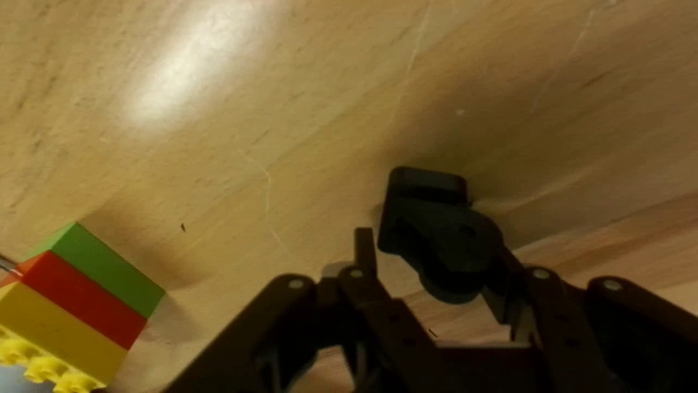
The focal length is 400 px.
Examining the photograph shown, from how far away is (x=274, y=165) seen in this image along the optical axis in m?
0.159

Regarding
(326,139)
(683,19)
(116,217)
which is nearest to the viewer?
(683,19)

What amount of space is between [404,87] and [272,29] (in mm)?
45

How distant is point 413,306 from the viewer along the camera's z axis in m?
0.207

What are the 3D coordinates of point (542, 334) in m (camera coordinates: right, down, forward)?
(0.044, 0.031, 0.091)

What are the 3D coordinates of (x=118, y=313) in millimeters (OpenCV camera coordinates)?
(-121, 59, 208)

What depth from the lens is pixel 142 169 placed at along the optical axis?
6.81 inches

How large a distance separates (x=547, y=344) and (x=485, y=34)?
84 mm

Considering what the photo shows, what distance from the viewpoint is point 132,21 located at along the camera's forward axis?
5.12 inches

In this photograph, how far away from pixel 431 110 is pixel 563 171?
51 millimetres

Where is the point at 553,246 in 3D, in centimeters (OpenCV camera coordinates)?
(8.2, 1.9, 16.2)

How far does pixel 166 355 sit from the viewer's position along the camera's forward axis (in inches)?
11.49

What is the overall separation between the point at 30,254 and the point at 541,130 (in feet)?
0.816

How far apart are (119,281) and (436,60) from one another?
19.5 cm

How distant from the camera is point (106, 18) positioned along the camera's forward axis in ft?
0.430

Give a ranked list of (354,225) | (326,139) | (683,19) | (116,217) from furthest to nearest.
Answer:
1. (116,217)
2. (354,225)
3. (326,139)
4. (683,19)

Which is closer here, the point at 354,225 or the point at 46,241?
the point at 354,225

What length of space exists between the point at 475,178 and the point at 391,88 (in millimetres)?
47

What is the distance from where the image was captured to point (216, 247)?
0.655 ft

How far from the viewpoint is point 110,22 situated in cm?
13.1

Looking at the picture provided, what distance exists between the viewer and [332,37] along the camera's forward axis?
0.123 metres

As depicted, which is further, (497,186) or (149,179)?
(149,179)

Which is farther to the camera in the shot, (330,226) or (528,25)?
(330,226)
